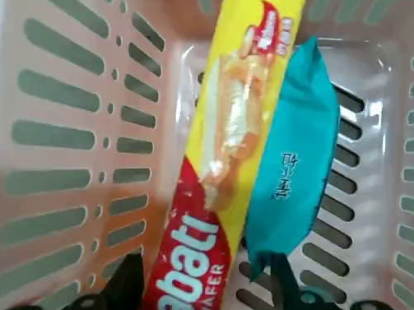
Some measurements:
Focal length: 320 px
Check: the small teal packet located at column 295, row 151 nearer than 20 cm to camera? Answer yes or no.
Yes.

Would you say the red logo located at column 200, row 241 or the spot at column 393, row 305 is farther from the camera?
The spot at column 393, row 305.

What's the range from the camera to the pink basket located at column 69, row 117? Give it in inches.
4.9 in.

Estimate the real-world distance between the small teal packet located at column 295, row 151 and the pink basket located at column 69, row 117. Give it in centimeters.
10.7 cm.

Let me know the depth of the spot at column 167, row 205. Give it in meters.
0.222 m.

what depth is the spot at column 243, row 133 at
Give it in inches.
4.5 in.

